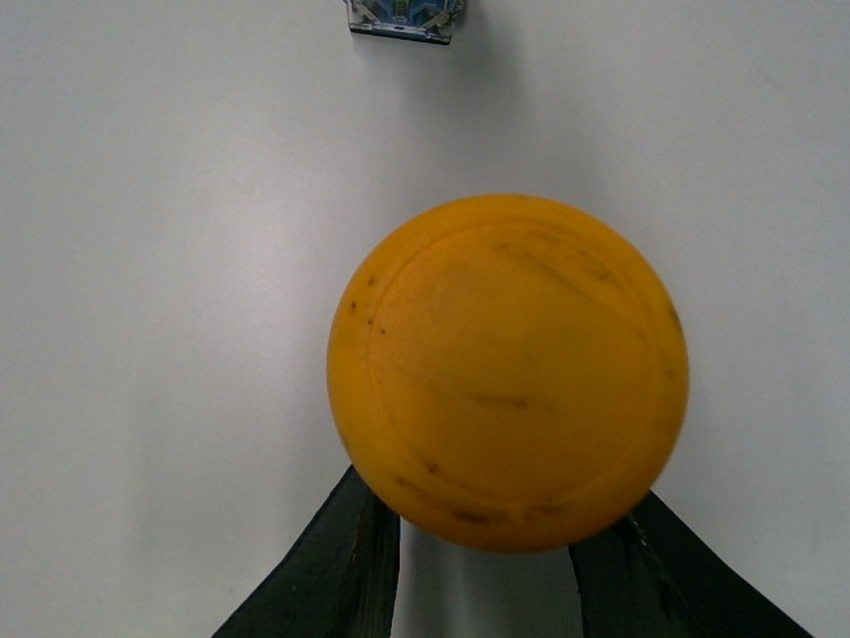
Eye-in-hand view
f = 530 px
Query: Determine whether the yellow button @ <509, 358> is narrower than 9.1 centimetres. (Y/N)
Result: Y
